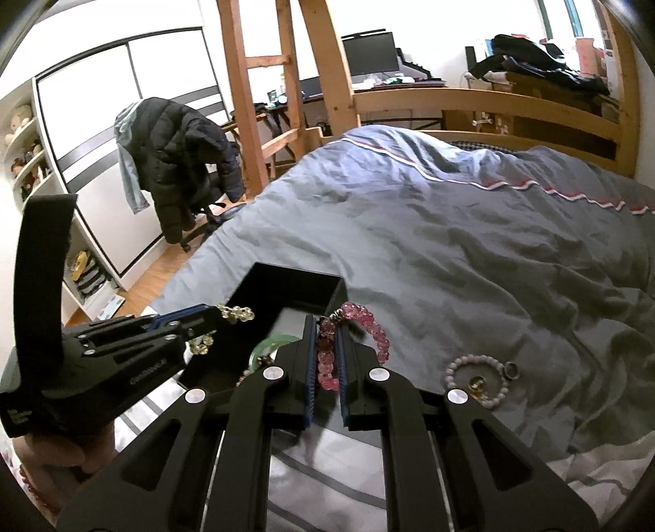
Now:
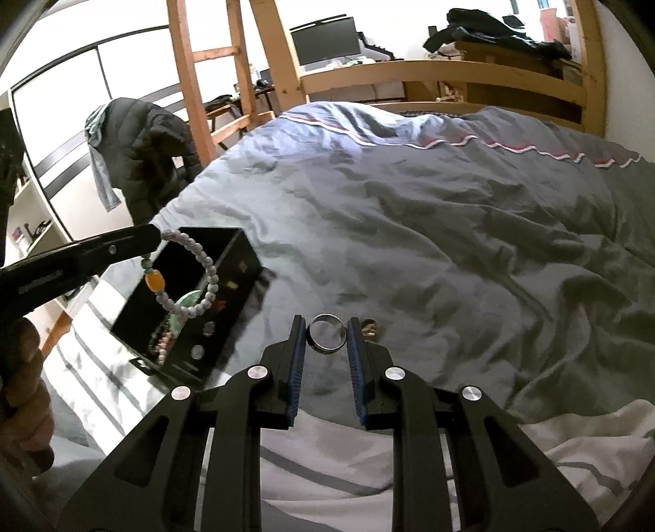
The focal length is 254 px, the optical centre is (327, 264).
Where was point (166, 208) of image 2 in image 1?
[222, 229]
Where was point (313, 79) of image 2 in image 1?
[366, 98]
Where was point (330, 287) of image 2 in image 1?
[429, 341]
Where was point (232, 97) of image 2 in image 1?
[267, 106]
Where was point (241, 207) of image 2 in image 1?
[318, 242]
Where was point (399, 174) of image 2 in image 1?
[473, 219]
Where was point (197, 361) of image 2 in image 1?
hidden
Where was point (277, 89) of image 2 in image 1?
[328, 104]
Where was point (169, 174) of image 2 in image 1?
[202, 180]
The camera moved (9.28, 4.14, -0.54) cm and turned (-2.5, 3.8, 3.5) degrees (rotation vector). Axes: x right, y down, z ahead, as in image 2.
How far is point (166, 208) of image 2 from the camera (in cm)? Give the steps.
In image 1: (222, 229)
Lens distortion: too large to triangulate
Depth ≈ 40.2 cm
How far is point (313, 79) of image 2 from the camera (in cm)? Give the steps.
In image 1: (366, 98)
Lens distortion: too large to triangulate
Depth ≈ 66.5 cm
